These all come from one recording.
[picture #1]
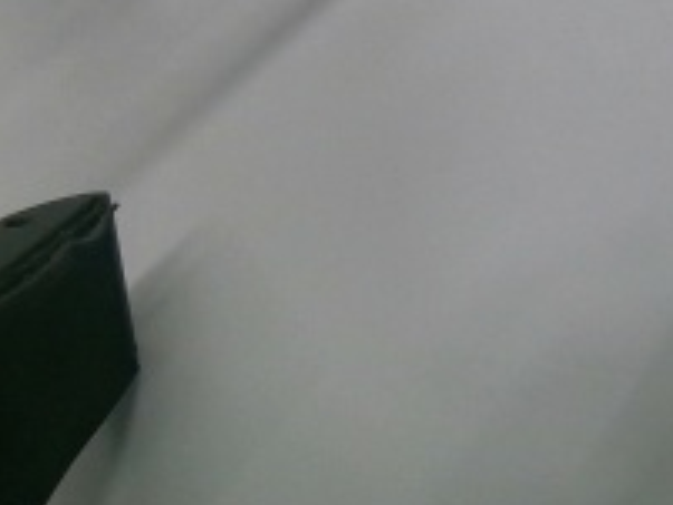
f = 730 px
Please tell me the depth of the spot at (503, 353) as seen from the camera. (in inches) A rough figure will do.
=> 4
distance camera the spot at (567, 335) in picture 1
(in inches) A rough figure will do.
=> 4
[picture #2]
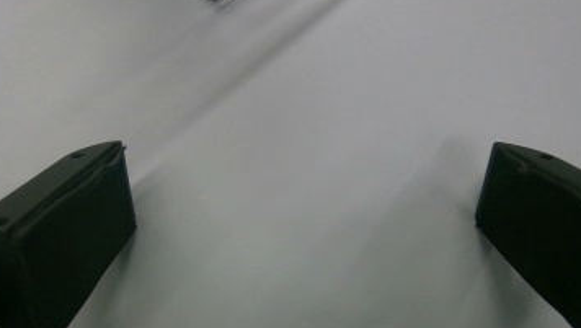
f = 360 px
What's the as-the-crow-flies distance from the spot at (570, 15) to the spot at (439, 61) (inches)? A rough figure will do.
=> 2
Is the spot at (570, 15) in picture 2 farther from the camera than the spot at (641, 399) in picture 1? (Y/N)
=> Y.
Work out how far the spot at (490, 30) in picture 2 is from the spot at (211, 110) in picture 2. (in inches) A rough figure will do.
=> 4
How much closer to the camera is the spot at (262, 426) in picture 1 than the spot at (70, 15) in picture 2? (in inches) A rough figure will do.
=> 1
